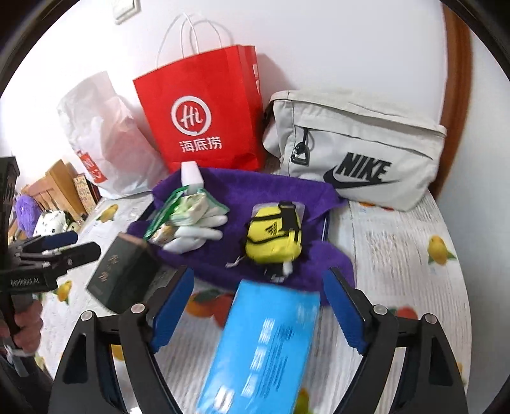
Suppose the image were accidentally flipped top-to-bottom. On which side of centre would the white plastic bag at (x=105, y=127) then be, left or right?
left
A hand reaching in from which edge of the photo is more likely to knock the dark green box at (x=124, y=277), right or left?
left
